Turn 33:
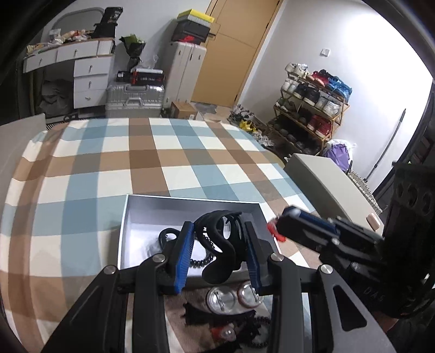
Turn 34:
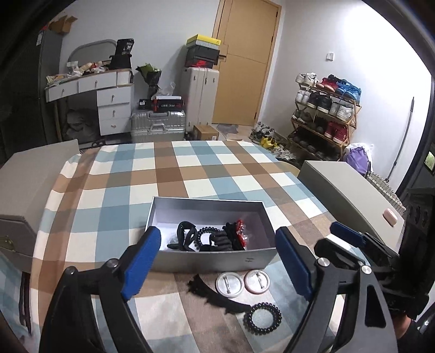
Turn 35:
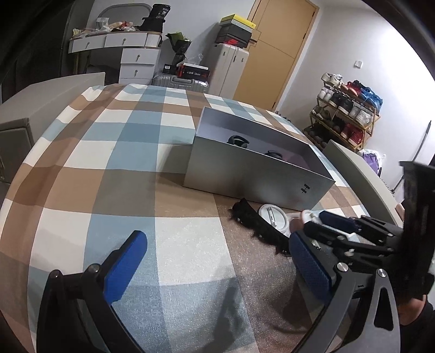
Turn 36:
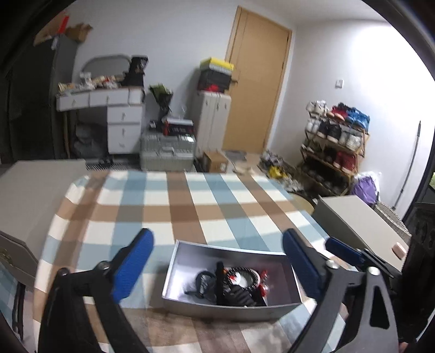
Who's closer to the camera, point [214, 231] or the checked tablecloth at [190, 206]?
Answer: Point [214, 231]
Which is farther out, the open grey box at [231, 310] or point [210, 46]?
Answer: Point [210, 46]
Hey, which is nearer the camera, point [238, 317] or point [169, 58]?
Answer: Point [238, 317]
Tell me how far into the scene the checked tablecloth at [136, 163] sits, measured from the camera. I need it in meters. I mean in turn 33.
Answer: About 0.304m
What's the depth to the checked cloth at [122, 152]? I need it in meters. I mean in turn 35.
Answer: About 0.193m
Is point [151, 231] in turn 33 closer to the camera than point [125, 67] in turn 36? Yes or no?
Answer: Yes
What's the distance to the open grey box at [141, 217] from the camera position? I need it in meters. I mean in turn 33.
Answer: About 0.208m
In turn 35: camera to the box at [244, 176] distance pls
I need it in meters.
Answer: About 0.174m
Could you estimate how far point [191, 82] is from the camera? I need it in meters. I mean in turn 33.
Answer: About 1.330m
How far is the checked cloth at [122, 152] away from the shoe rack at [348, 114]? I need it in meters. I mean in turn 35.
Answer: About 1.649m
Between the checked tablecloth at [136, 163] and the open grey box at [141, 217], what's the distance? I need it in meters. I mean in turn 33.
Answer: About 0.144m
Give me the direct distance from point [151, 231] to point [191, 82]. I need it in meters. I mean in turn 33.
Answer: About 1.522m
